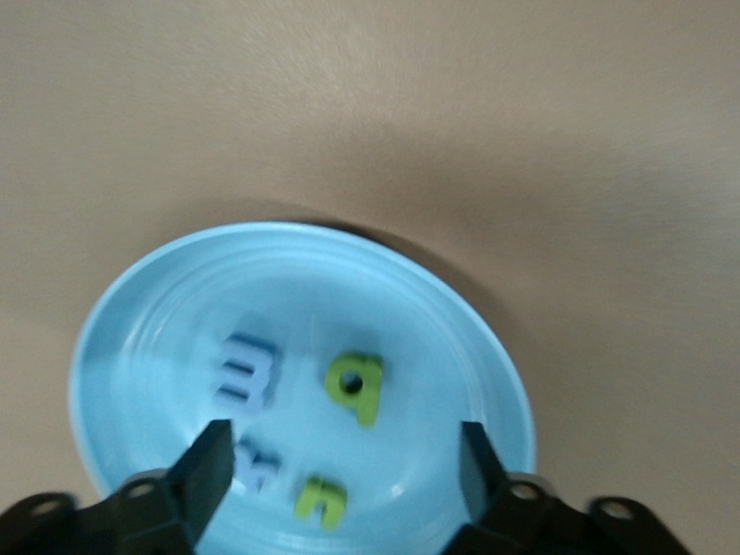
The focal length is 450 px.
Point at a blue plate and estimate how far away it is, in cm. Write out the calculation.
Location: (306, 295)
Opposite edges: (71, 388), (523, 388)
Size in the image = 523 - 71 = 452 px
Actual size ≈ 18.8 cm
Depth = focal length · actual size / size in the image = 450 · 18.8 / 452 = 18.7 cm
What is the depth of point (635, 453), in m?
0.203
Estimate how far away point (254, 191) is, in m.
0.183
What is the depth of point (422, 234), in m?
0.181
